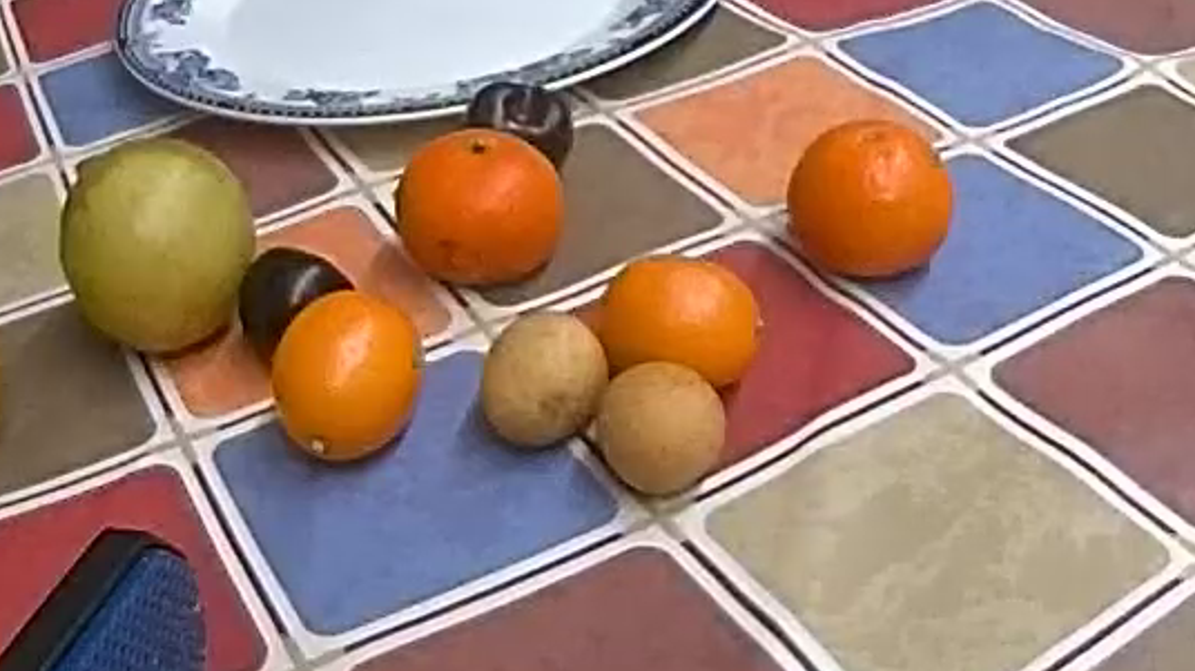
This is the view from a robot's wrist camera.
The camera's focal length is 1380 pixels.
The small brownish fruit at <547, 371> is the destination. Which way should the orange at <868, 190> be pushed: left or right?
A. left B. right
A
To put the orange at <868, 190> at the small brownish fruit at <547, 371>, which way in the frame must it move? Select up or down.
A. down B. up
A
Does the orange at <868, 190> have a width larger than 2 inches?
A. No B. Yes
A
